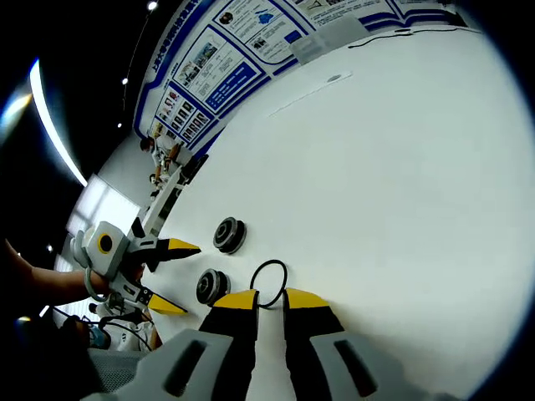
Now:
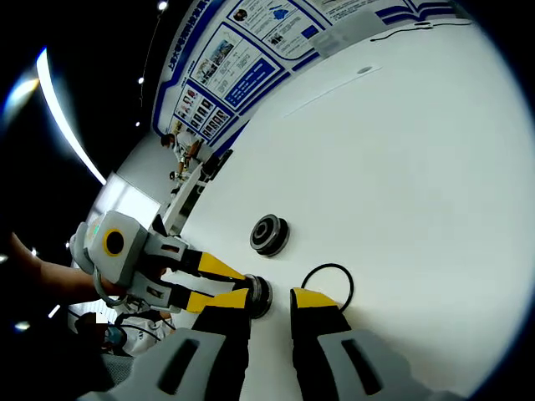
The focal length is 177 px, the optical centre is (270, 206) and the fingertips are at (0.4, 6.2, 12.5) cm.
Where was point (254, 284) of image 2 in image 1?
[214, 278]
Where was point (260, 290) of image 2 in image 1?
[218, 282]
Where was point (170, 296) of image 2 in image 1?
[138, 294]
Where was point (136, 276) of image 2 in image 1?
[118, 271]
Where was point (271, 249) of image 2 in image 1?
[230, 247]
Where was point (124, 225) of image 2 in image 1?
[112, 231]
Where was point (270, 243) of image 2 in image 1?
[228, 242]
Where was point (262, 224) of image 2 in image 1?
[223, 225]
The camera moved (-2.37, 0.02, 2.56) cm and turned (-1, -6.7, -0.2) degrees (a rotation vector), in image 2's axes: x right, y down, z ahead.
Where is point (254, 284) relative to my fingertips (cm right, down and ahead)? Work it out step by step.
Match in image 1: (214, 278)
Lens distortion: too large to triangulate
Depth by eye ≈ 14.5 cm
Right of the camera ≈ -1.4 cm
Down from the camera ≈ 6.8 cm
From the fingertips = (right, down, depth) - fingertips = (-1.4, 6.8, 14.5) - (0.4, 6.2, 12.5) = (-1.8, 0.6, 2.0) cm
Would the fingertips close on that exact spot? no
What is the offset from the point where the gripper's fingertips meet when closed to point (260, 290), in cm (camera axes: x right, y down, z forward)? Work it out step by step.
Match in image 1: (218, 282)
Lens distortion: too large to triangulate
Depth by eye ≈ 14.0 cm
Right of the camera ≈ -0.9 cm
Down from the camera ≈ 7.2 cm
From the fingertips = (right, down, depth) - fingertips = (-0.9, 7.2, 14.0) - (0.4, 6.2, 12.5) = (-1.3, 1.0, 1.5) cm
Would the fingertips close on that exact spot? maybe
